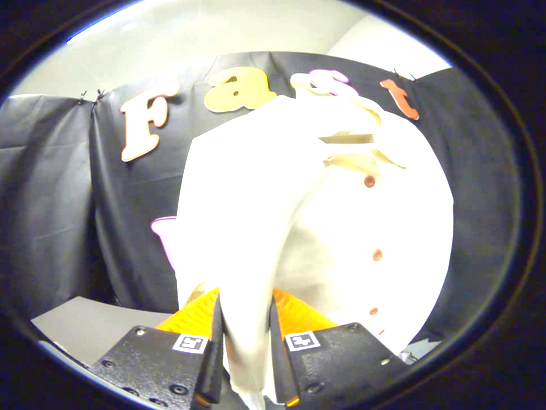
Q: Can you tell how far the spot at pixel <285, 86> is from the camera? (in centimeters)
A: The estimated depth of the spot at pixel <285, 86> from the camera is 52.9 cm.
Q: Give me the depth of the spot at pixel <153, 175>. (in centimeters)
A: The estimated depth of the spot at pixel <153, 175> from the camera is 49.9 cm.
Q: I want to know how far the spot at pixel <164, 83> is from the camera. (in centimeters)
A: The image puts the spot at pixel <164, 83> at a depth of 46.5 cm.
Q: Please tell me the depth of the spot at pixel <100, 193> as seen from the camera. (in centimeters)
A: From the viewpoint of this photo, the spot at pixel <100, 193> is 44.7 cm away.
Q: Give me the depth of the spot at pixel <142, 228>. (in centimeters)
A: The z-distance from the camera to the spot at pixel <142, 228> is 51.2 cm.
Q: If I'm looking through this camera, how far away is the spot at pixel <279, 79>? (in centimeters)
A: The spot at pixel <279, 79> appears at a camera distance of 52.6 cm.
